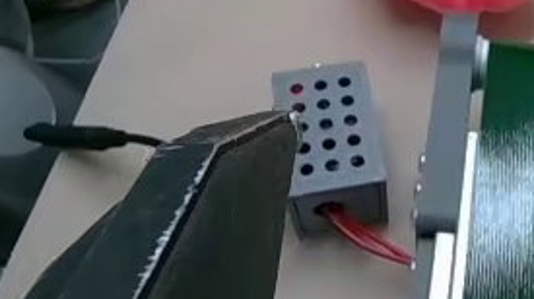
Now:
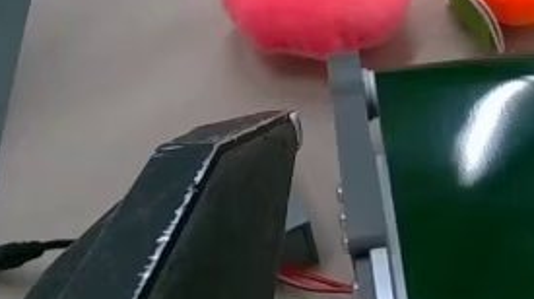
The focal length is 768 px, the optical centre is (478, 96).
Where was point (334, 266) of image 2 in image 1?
[401, 234]
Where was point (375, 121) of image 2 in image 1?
[478, 93]
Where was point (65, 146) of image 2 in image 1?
[173, 42]
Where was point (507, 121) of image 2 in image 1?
out of view
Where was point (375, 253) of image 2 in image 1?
[441, 237]
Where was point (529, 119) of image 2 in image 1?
out of view
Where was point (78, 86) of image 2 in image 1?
out of view
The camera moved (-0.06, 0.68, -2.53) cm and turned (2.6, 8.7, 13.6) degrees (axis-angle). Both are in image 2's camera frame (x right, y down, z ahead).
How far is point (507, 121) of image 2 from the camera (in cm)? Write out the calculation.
In image 1: out of view, so can't triangulate
Depth by eye ≈ 29.4 cm
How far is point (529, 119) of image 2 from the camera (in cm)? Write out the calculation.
In image 1: out of view, so can't triangulate
Depth by eye ≈ 29.5 cm
